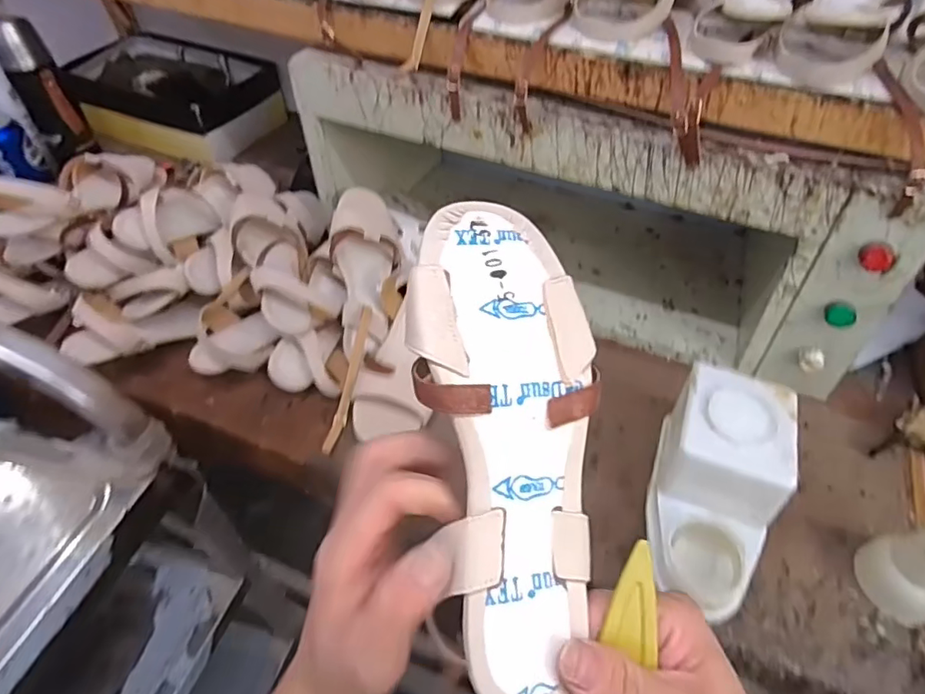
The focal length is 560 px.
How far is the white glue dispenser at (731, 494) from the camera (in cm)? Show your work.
Endpoints: (790, 389), (711, 624)
Real size ≈ 22.7 cm
Size in the image = √((790 - 711)² + (624 - 389)²) = 248 px
Depth = focal length · real size / size in the image = 560 · 22.7 / 248 = 51.3 cm
